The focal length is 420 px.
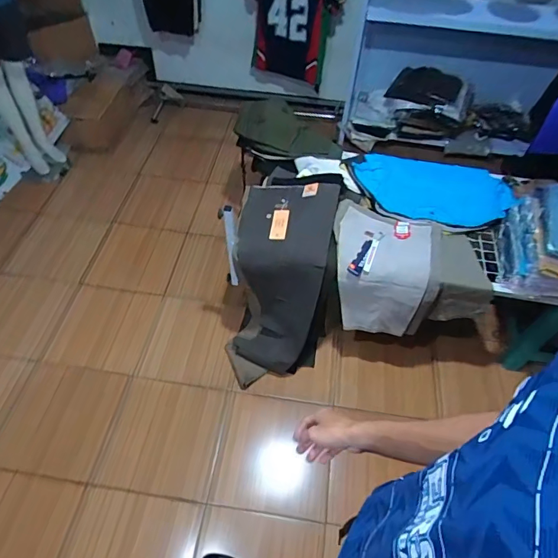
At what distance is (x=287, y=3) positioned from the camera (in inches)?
97.36

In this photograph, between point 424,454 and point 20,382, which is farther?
point 20,382

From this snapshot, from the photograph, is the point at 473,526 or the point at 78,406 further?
the point at 78,406

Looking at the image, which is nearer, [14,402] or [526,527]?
[526,527]

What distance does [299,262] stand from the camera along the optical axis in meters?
1.480

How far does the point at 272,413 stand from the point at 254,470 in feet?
0.730

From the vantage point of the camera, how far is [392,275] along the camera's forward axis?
1458mm

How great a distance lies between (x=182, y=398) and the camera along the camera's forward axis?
5.526 feet

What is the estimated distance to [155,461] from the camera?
156.6cm

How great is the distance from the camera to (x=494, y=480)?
0.879ft

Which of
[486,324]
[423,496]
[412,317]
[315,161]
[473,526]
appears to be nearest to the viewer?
[473,526]

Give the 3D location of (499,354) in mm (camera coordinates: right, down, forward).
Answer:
(996, 344, 1906)

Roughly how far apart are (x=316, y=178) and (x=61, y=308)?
1231 millimetres

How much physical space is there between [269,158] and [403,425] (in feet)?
4.593

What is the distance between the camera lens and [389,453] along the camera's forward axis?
63.7 centimetres

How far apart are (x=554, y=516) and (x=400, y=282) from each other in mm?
1289

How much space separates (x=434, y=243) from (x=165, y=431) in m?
1.251

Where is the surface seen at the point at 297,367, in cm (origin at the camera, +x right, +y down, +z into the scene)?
(7.6, 37.4, 177.1)

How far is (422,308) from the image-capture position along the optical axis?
1552 mm

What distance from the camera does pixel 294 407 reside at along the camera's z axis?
1.725 m

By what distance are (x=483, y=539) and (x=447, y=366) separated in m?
1.759

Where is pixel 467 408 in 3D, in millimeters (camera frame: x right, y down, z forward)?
(793, 545, 1769)

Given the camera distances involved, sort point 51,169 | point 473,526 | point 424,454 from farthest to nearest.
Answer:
point 51,169 > point 424,454 > point 473,526
